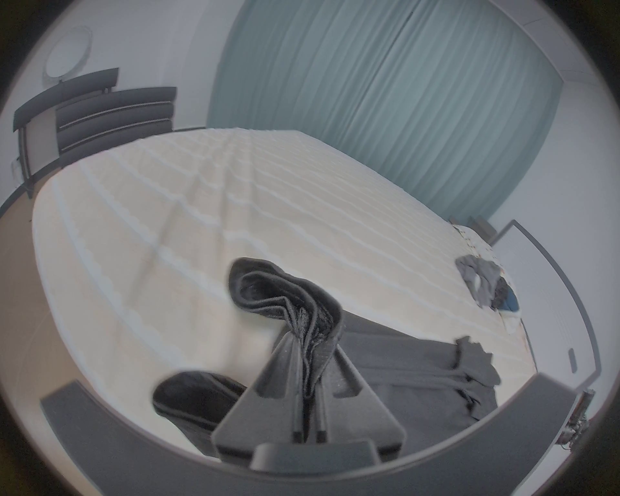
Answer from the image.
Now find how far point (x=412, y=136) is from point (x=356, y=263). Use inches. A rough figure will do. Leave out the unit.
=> 59
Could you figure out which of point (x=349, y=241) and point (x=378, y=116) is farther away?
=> point (x=378, y=116)
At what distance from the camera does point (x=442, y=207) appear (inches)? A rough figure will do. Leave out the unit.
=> 52
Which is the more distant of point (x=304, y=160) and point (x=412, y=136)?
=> point (x=412, y=136)
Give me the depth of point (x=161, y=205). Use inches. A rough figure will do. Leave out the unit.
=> 8
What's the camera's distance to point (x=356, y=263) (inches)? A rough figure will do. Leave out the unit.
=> 11
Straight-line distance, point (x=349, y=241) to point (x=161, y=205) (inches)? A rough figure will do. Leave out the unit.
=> 13
